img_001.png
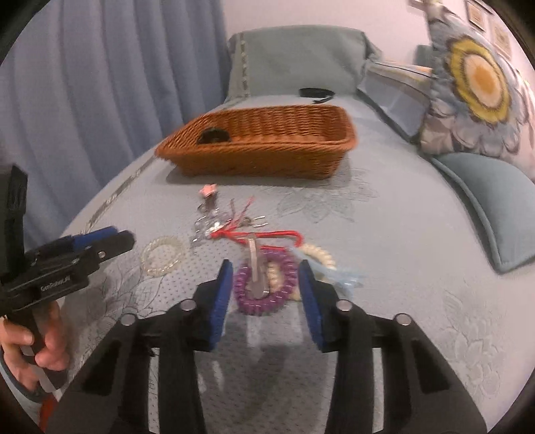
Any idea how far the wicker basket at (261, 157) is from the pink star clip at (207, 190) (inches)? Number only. 3.2
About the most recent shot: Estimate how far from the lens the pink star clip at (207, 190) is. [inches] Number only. 10.0
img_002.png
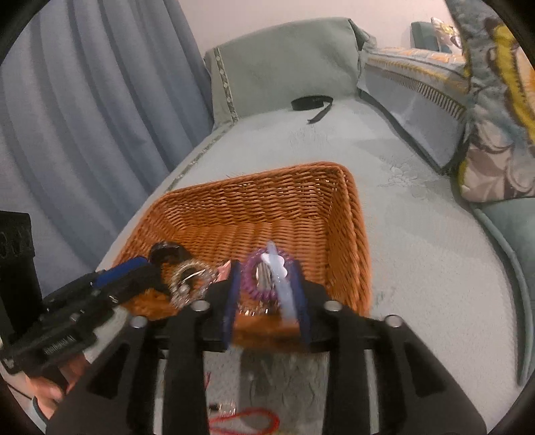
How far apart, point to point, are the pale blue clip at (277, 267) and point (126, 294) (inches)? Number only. 4.7
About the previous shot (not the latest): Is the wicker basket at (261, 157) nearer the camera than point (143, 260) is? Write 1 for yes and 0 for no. 0
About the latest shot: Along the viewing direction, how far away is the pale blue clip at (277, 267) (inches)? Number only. 6.7
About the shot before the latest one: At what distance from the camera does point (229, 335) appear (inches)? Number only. 5.3
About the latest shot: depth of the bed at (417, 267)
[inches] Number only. 6.6
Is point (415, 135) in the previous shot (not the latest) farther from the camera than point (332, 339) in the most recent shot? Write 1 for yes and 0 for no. 1
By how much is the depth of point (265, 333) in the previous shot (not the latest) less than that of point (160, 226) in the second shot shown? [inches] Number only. 6.3
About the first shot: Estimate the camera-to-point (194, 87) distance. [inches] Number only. 30.8
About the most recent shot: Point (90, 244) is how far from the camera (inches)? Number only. 16.8
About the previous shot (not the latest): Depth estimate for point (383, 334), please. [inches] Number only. 2.5
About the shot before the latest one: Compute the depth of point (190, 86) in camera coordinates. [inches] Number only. 29.9
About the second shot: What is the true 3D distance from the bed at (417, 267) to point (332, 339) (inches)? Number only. 6.7
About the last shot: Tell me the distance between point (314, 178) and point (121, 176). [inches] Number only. 24.2
